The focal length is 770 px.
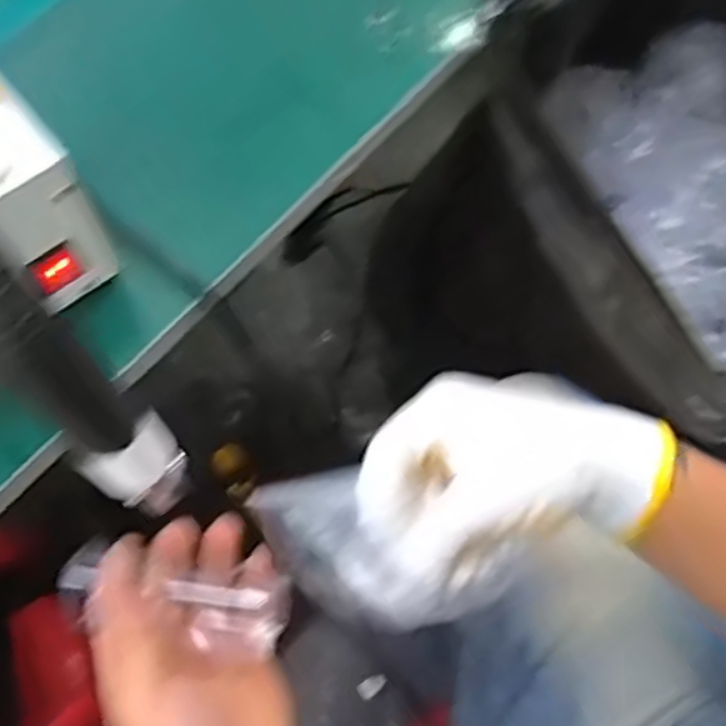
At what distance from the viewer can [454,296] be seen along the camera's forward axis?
72.3cm

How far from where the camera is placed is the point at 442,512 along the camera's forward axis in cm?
37.7

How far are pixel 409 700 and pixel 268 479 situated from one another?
1.244ft

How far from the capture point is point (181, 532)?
0.366 meters

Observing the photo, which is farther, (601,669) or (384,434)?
(601,669)

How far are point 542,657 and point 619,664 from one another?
46 mm

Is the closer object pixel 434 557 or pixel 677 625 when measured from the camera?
pixel 434 557

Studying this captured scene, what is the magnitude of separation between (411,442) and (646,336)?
297 millimetres

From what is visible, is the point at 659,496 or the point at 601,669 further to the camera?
the point at 601,669

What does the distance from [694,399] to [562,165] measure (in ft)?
0.672

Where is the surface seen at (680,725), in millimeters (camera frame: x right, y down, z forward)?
(188, 215, 445)

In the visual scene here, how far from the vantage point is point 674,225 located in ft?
2.422

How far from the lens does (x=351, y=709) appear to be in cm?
103.6

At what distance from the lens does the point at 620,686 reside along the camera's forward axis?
463mm

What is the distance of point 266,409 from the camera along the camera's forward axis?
116.7 centimetres

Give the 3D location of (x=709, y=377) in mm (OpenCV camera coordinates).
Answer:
(274, 14, 620)

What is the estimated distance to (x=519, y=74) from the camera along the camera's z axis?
1.879ft

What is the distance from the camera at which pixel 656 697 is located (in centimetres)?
45.5

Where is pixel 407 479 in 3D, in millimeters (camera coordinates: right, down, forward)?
(22, 59, 380)

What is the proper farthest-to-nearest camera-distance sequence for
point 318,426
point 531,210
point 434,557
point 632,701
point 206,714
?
1. point 318,426
2. point 531,210
3. point 632,701
4. point 434,557
5. point 206,714

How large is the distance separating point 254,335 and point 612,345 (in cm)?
68.0

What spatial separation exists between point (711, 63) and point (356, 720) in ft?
2.983

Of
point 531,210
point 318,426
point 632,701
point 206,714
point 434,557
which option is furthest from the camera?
point 318,426
